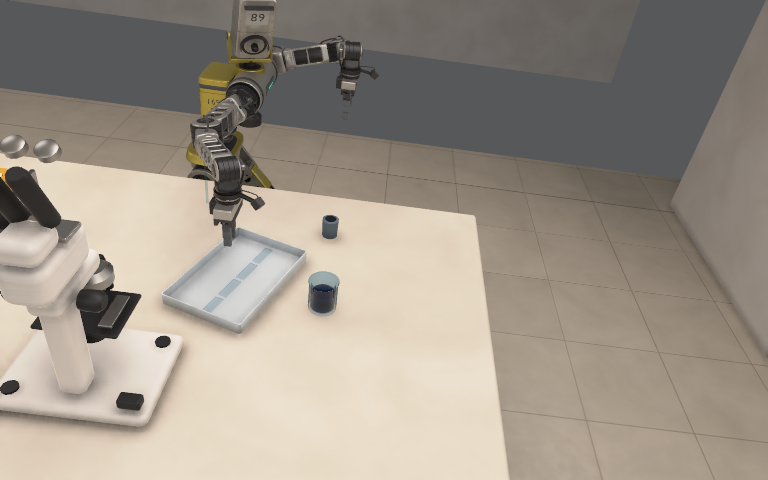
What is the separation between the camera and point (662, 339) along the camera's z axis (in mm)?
2885

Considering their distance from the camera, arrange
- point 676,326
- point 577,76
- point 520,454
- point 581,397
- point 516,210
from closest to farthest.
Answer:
1. point 520,454
2. point 581,397
3. point 676,326
4. point 516,210
5. point 577,76

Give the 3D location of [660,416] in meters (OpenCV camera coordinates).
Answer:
(1.151, 0.735, 2.491)

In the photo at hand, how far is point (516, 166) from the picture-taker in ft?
13.722

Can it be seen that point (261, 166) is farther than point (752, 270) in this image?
Yes

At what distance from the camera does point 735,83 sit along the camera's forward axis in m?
3.423

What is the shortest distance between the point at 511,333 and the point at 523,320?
12.3cm

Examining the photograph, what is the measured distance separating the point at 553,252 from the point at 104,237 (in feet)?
7.876

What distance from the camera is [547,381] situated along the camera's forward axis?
101.33 inches

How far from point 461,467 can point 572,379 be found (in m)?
1.475

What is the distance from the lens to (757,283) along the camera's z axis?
300.8cm

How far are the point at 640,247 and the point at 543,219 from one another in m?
0.578

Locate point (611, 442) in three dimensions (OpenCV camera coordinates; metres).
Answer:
(0.894, 0.796, 2.352)

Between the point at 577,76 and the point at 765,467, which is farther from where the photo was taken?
the point at 577,76

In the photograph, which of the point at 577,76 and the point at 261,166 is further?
the point at 577,76

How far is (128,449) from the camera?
1.224 m

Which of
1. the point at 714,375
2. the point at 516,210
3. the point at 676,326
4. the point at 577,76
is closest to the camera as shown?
the point at 714,375

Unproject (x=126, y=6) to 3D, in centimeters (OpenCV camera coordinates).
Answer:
(-245.4, -222.5, 570.2)

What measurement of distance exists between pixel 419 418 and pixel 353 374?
7.67 inches

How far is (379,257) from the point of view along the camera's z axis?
1.851 metres

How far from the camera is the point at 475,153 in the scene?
14.010 ft

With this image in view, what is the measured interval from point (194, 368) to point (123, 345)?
0.565 feet

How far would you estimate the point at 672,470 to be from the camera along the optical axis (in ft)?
7.480
